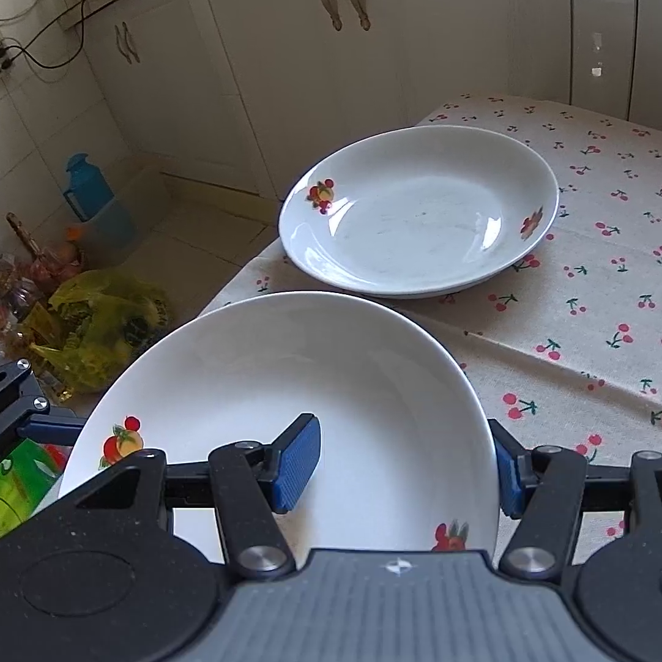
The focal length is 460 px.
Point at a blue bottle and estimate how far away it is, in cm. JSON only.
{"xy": [89, 193], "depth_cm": 121.4}
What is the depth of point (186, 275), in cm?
122.9
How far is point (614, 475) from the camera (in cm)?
8.7
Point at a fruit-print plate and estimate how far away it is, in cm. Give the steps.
Position in the image: (418, 211)
Edge pixels: (280, 236), (558, 188)
Apparent size = sqrt((558 - 280)^2 + (236 - 188)^2) = 282 px
Physical size ≈ 17.8 cm
Distance from the camera = focal length * physical size / apparent size = 460 * 17.8 / 282 = 29.0 cm
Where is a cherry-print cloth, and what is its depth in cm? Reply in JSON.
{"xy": [629, 336], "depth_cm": 22.7}
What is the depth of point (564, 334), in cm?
23.6
